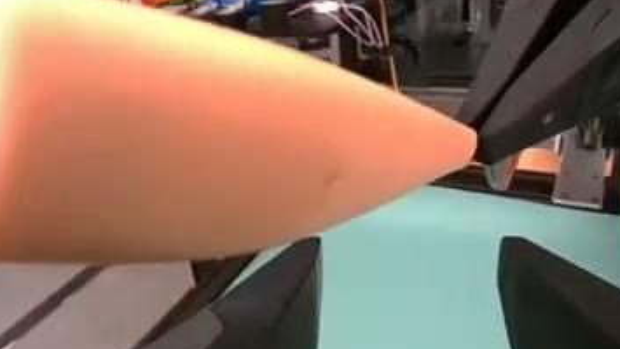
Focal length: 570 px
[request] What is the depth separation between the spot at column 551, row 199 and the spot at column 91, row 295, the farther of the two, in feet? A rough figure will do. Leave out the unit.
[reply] 5
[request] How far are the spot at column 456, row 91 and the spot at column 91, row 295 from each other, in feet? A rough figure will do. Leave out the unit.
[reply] 7
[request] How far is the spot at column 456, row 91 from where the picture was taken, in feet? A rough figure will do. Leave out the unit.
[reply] 11
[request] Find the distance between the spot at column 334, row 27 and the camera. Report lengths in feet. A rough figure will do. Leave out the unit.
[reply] 7
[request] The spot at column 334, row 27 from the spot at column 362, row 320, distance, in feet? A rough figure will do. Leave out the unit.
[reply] 5
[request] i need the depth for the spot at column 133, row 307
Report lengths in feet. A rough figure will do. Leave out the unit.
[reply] 6
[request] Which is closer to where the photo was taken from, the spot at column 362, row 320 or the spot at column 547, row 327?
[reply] spot at column 547, row 327
